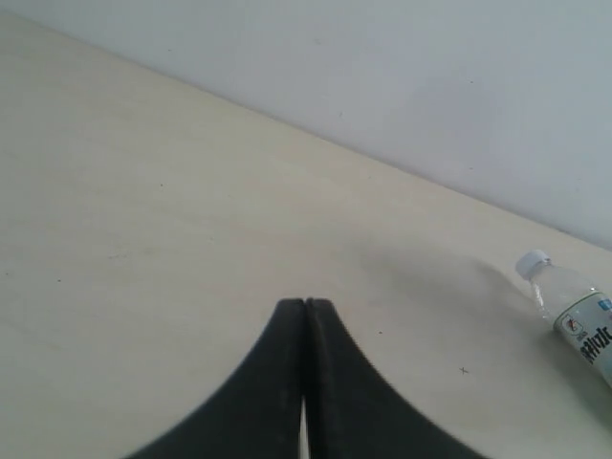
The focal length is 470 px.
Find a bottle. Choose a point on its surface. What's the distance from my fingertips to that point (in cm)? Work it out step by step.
Where the fingertips would meet: at (310, 333), depth ≈ 12.0 cm
Bottle: at (579, 320), depth ≈ 53.5 cm
Forward = object depth − fingertip depth = 53.5 − 12.0 = 41.5 cm
Right of the fingertips ≈ 30.8 cm
Down from the fingertips ≈ 9.5 cm
Distance = √(forward² + right² + down²) = √(41.5² + 30.8² + 9.5²) = 52.5 cm
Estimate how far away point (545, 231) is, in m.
0.835
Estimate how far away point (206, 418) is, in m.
0.068
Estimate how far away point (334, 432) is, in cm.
6.4
